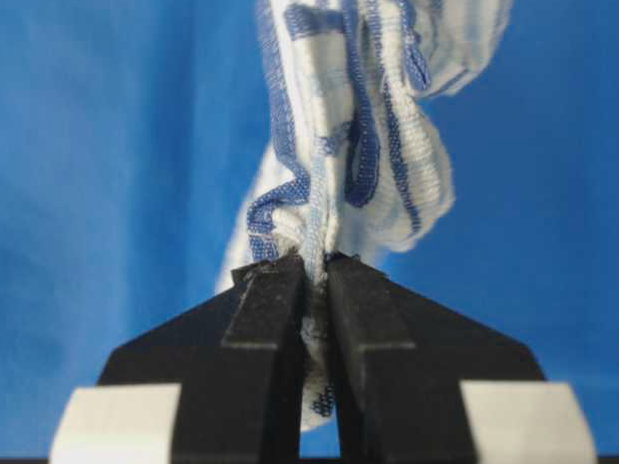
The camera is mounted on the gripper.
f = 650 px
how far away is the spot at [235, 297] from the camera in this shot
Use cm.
Roughly 11.0 cm

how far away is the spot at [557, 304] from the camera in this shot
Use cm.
Roughly 31.6 cm

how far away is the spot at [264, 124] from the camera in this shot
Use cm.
Roughly 31.8 cm

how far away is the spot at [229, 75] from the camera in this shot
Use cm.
Roughly 31.8 cm

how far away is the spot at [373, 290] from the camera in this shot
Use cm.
Roughly 11.2 cm

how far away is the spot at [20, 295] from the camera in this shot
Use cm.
Roughly 30.7 cm

